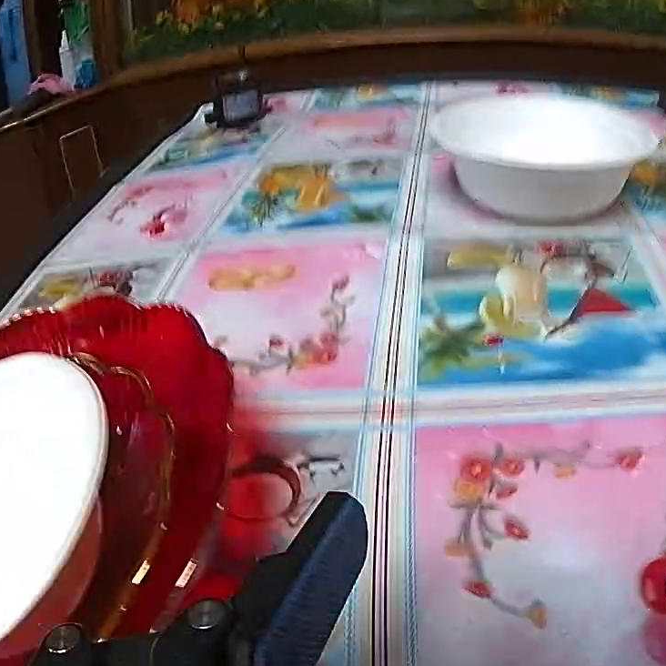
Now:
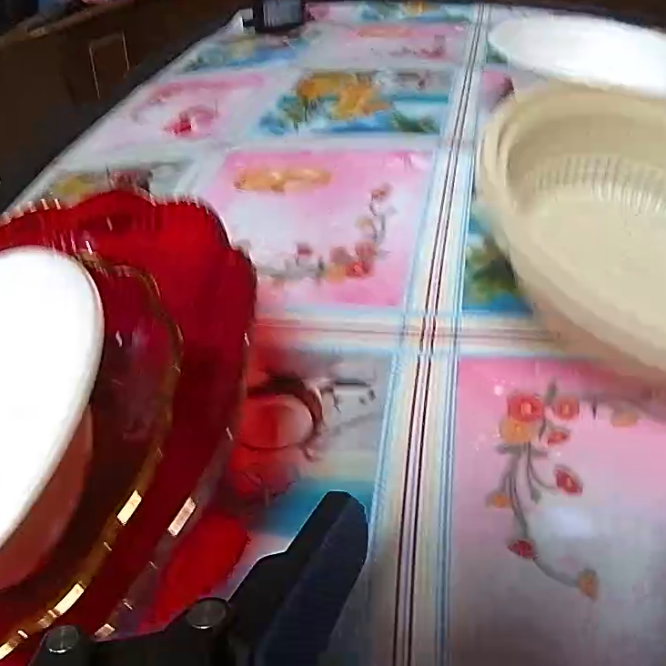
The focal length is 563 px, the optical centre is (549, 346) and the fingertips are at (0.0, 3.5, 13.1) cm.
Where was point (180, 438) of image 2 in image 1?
[179, 513]
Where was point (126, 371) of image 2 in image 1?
[129, 460]
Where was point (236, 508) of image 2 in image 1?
[231, 569]
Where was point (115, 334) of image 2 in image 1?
[116, 429]
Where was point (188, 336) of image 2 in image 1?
[179, 424]
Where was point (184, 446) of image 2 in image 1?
[182, 519]
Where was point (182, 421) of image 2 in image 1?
[179, 499]
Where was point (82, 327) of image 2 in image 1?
[89, 425]
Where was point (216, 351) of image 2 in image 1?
[203, 437]
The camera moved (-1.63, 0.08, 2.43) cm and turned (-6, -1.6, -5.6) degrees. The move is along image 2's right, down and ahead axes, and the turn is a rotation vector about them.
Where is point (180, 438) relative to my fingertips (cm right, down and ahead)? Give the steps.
In image 1: (179, 513)
Lens distortion: too large to triangulate
Depth by eye ≈ 11.6 cm
Right of the camera ≈ -9.1 cm
Down from the camera ≈ 2.3 cm
From the fingertips = (right, down, depth) - fingertips = (-9.1, 2.3, 11.6) - (0.0, 3.5, 13.1) = (-9.1, -1.2, -1.5) cm
Between the fingers? no
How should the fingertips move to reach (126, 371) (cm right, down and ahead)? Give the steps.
In image 1: (129, 460)
Lens distortion: too large to triangulate
Depth by eye ≈ 14.2 cm
Right of the camera ≈ -13.5 cm
Down from the camera ≈ 0.8 cm
From the fingertips = (right, down, depth) - fingertips = (-13.5, 0.8, 14.2) - (0.0, 3.5, 13.1) = (-13.5, -2.7, 1.1) cm
Between the fingers? no
